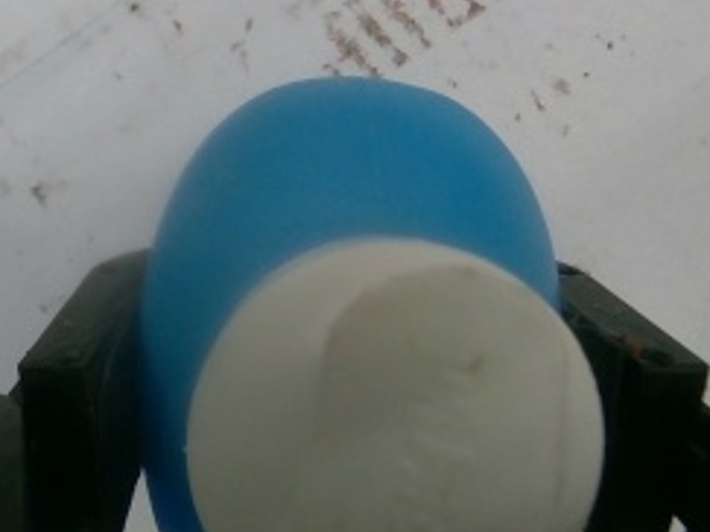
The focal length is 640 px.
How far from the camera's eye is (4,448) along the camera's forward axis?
0.060 meters

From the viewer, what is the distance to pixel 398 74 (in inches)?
9.21

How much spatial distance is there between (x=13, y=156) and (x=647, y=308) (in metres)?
0.244

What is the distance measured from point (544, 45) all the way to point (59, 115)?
0.587 ft

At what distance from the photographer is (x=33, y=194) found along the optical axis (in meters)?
0.221

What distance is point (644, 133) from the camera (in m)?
0.248

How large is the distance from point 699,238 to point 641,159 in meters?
0.037

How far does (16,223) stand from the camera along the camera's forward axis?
0.221 metres

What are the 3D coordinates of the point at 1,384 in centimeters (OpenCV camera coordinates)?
(-13.5, 4.5, 22.7)

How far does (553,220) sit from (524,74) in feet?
0.180

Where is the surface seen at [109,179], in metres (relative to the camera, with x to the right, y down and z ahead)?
(-0.091, -0.032, 0.224)

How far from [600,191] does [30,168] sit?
211mm

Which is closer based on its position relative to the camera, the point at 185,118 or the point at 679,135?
the point at 185,118

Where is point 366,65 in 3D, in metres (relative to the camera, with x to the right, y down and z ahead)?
(0.004, -0.073, 0.232)

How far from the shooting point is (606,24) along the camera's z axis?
0.242 m

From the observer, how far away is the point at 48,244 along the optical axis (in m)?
0.223

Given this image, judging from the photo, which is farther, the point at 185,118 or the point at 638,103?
the point at 638,103

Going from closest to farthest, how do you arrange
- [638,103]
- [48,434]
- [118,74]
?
[48,434] < [118,74] < [638,103]

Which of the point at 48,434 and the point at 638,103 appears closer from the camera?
the point at 48,434

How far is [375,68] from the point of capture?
23.3cm

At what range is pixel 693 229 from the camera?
254mm

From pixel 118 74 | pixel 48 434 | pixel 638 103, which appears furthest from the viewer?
pixel 638 103
